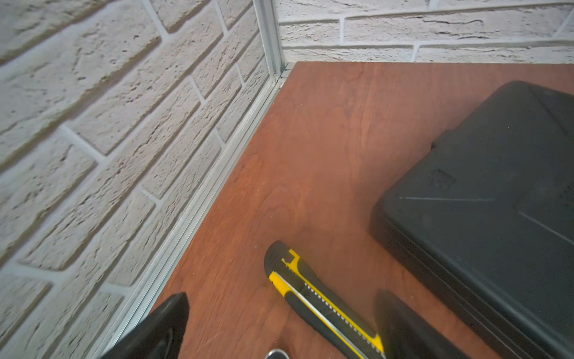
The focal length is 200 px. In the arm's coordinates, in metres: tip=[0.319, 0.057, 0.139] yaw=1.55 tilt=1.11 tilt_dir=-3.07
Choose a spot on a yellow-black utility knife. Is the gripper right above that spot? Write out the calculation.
Yellow-black utility knife: pixel (320, 298)
Where the gripper would land: (305, 319)
Gap right in the picture: about 0.016 m
Gap up in the picture: about 0.015 m
Picture right, in the arm's axes = (cos(yaw), sin(yaw)) = (cos(1.55), sin(1.55)) = (0.021, 1.000)
Picture up, in the arm's axes = (-sin(yaw), cos(yaw)) = (-1.000, 0.021)
Move = gap right * picture right + gap up * picture up = 0.016 * (0.021, 1.000) + 0.015 * (-1.000, 0.021) = (-0.015, 0.016) m
Target = tip + move = (0.319, 0.057) + (-0.015, 0.016) = (0.304, 0.073) m
Distance to move = sqrt((-0.015)^2 + 0.016^2) = 0.022 m
Lined up (within 0.02 m)? 0.022 >= 0.02, so no
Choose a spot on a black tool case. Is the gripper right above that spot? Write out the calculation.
Black tool case: pixel (496, 201)
Where the gripper would land: (305, 319)
Gap right in the picture: about 0.166 m
Gap up in the picture: about 0.069 m
Picture right, in the arm's axes = (cos(yaw), sin(yaw)) = (cos(1.55), sin(1.55)) = (0.021, 1.000)
Picture up, in the arm's axes = (-sin(yaw), cos(yaw)) = (-1.000, 0.021)
Move = gap right * picture right + gap up * picture up = 0.166 * (0.021, 1.000) + 0.069 * (-1.000, 0.021) = (-0.066, 0.167) m
Target = tip + move = (0.319, 0.057) + (-0.066, 0.167) = (0.253, 0.224) m
Distance to move = sqrt((-0.066)^2 + 0.167^2) = 0.180 m
Lined up (within 0.02 m)? 0.180 >= 0.02, so no
